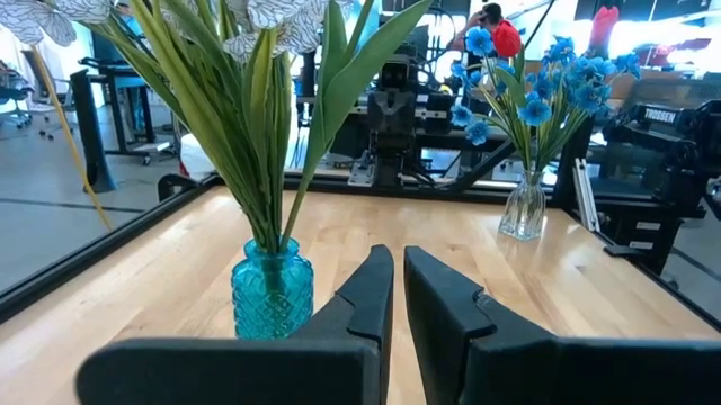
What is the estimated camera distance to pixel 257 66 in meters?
0.161

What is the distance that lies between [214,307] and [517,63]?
47.8 cm

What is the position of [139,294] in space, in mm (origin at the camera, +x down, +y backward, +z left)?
(97, -399, 247)

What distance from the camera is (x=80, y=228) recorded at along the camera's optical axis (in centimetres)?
229.4

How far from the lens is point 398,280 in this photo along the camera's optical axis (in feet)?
1.492

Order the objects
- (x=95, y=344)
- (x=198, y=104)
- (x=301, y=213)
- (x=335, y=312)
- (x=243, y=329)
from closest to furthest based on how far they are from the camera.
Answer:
1. (x=335, y=312)
2. (x=198, y=104)
3. (x=243, y=329)
4. (x=95, y=344)
5. (x=301, y=213)

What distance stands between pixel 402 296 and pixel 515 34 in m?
0.362

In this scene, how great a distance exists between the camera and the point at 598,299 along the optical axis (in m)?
0.438

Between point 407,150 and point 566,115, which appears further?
point 407,150

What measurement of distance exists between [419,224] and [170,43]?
517 mm

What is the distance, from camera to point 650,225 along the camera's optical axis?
28.88 inches

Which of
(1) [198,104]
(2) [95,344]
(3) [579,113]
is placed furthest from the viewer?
(3) [579,113]

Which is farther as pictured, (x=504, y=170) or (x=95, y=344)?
(x=504, y=170)

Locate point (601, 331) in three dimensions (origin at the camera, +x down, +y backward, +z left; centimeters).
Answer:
(13.3, -38.3, -25.1)

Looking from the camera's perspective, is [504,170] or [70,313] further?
[504,170]

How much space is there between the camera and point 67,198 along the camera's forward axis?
2.656 m

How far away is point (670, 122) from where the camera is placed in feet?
2.305

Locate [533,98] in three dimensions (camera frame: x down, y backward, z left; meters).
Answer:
(-0.140, -0.472, -0.221)

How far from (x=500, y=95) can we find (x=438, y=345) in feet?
1.675

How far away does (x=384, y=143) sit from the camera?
723mm

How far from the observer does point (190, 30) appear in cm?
15.0

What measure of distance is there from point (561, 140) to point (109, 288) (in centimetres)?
61.4

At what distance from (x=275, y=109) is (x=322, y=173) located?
63.6 cm
